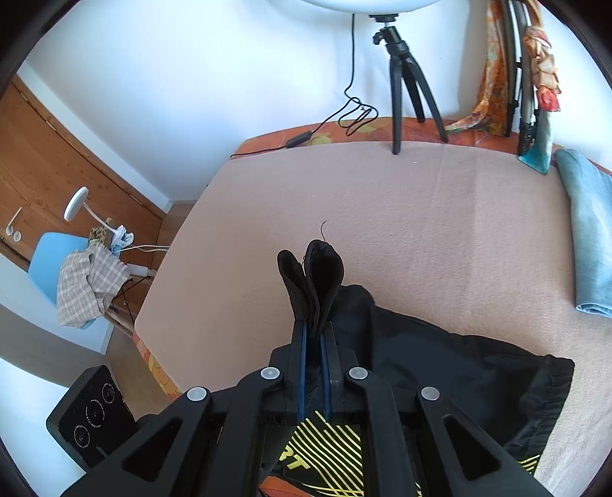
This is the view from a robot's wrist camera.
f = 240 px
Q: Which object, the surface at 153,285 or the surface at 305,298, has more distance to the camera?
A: the surface at 153,285
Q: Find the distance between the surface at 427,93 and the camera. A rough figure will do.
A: about 244 millimetres
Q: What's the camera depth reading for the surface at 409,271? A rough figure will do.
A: about 248 millimetres
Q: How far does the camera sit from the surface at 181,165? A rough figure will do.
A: about 948 millimetres
